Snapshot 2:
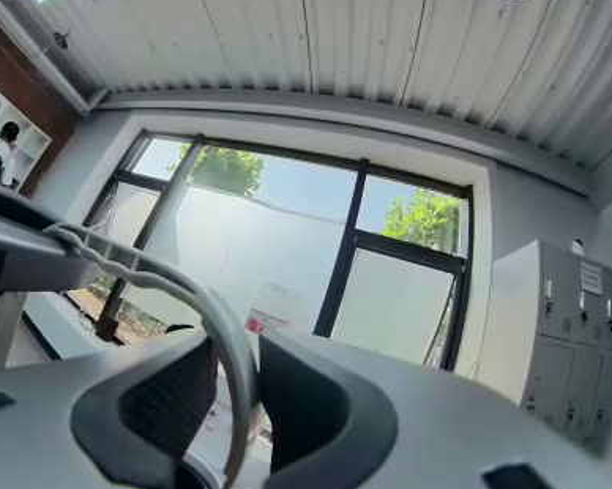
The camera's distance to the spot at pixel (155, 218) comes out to 1.89 m.
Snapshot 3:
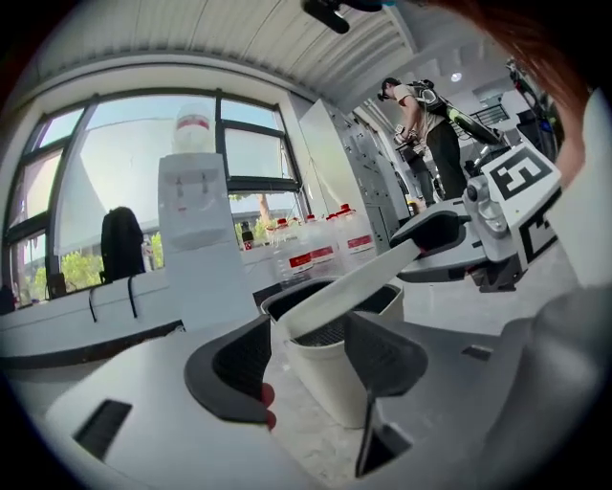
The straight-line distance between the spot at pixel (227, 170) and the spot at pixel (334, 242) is 1.19 m.
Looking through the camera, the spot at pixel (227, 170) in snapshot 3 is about 1.20 m away.
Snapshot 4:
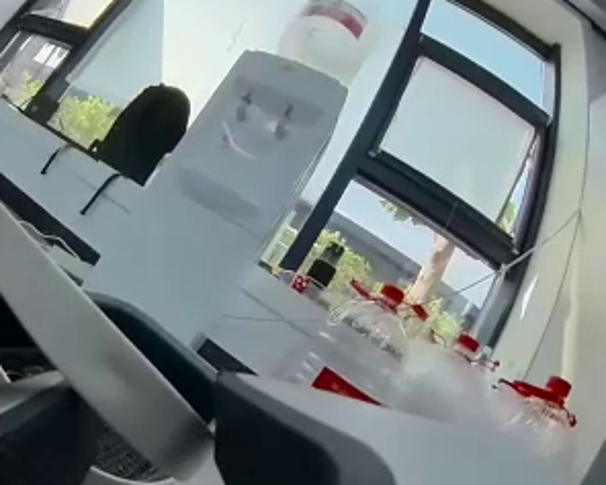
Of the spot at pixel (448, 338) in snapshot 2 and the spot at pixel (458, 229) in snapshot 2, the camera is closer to the spot at pixel (448, 338) in snapshot 2.
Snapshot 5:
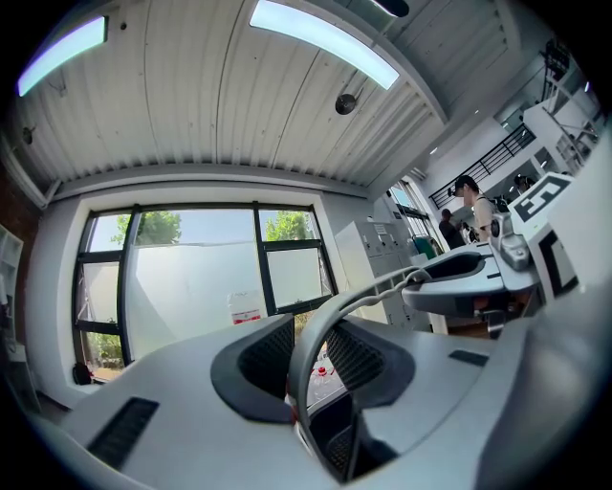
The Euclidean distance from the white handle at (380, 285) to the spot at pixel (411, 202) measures 6.36 m.
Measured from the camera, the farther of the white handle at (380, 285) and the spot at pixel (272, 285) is the spot at pixel (272, 285).
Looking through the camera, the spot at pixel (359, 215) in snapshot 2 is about 1.89 m away.
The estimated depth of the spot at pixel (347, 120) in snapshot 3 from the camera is 1.49 m.
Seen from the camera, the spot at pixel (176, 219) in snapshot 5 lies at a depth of 1.46 m.
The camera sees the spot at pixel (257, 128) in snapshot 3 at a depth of 1.50 m.
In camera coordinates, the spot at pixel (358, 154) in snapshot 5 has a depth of 1.93 m.
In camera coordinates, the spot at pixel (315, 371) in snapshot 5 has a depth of 1.08 m.
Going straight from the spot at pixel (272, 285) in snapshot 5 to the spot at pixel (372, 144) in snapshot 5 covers 2.37 m.
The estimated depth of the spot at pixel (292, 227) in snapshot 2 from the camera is 1.90 m.
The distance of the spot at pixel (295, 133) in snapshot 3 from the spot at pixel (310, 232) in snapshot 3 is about 1.47 m.
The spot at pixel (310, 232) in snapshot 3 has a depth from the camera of 1.08 m.
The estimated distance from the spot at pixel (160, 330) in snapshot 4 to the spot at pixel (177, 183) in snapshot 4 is 0.44 m.
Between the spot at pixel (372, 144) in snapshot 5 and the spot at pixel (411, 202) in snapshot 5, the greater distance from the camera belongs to the spot at pixel (411, 202) in snapshot 5.
